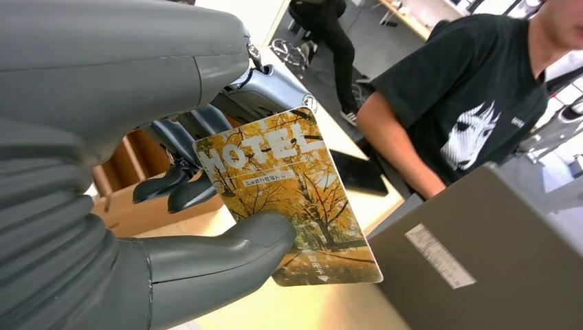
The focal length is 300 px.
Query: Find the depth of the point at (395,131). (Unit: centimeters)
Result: about 67.5 cm
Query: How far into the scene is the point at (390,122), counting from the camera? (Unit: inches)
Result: about 26.5 in
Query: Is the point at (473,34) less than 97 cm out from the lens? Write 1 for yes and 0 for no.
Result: 1
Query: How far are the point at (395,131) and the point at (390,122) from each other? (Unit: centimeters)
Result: about 2.4 cm
